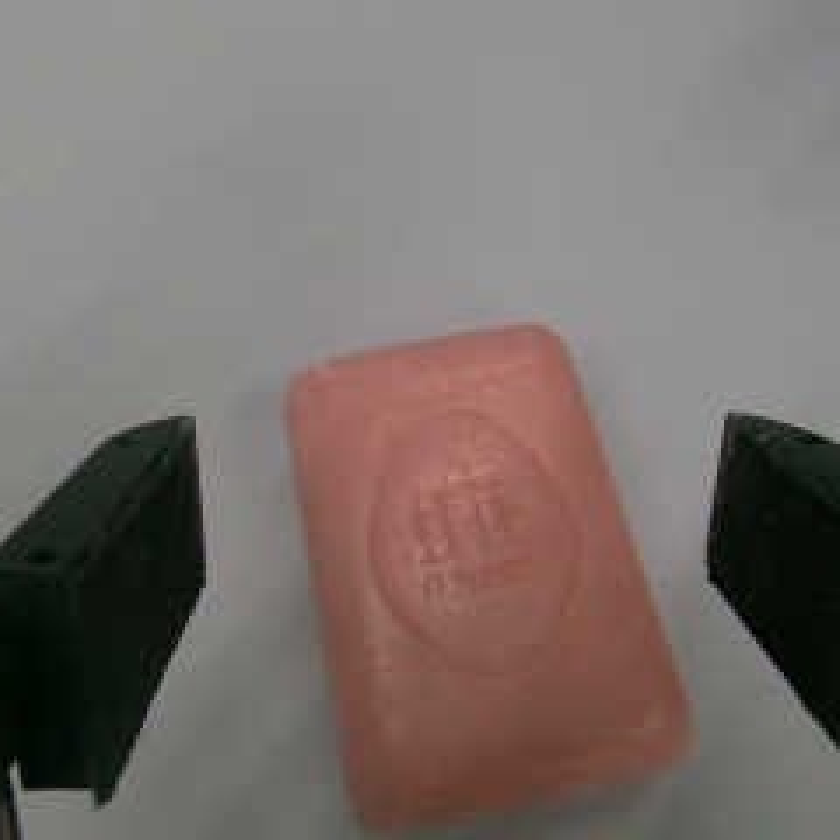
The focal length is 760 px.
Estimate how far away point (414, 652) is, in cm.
11.4
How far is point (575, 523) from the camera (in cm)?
12.2
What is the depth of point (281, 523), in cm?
15.1
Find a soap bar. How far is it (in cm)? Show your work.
Position in the image: (498, 656)
Opposite edges: (437, 342), (528, 798)
Apparent span = √((528 - 437)² + (798 - 342)²) = 465 px
Actual span ≈ 7.4 cm
Depth = focal length × actual span / apparent span = 760 × 7.4 / 465 = 12.1 cm
